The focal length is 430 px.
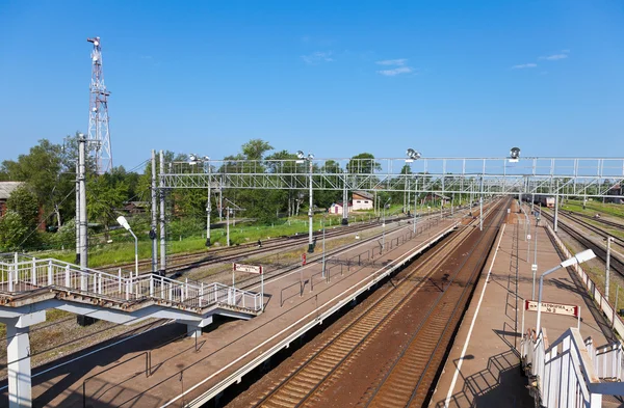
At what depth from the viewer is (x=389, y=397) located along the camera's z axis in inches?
499

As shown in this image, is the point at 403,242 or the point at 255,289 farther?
the point at 403,242

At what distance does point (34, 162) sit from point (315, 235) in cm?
3459

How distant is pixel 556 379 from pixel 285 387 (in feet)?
25.5

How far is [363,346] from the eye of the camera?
16.5 meters

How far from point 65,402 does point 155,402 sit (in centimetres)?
240

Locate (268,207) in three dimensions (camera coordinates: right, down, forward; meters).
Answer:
(-5.75, 0.42, 57.31)

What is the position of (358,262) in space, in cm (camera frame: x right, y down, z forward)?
(329, 414, 3059)

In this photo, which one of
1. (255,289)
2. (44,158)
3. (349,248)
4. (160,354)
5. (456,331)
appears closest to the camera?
(160,354)

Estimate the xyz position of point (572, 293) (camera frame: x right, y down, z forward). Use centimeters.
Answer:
(1455, 499, 2402)

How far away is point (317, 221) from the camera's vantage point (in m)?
66.9

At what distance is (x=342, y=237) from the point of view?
46.4m

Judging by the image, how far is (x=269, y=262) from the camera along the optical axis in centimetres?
3083

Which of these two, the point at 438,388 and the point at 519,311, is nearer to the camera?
the point at 438,388

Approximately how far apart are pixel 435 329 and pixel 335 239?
2615 cm

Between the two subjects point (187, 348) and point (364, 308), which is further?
point (364, 308)

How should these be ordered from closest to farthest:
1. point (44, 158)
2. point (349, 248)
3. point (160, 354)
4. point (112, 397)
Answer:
point (112, 397)
point (160, 354)
point (349, 248)
point (44, 158)

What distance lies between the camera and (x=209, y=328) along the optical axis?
642 inches

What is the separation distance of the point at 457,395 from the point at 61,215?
5400 cm

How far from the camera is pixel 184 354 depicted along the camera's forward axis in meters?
13.7

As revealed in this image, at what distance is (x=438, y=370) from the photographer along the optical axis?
14.6m

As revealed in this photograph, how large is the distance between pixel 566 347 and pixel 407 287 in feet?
62.5

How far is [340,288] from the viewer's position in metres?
22.8
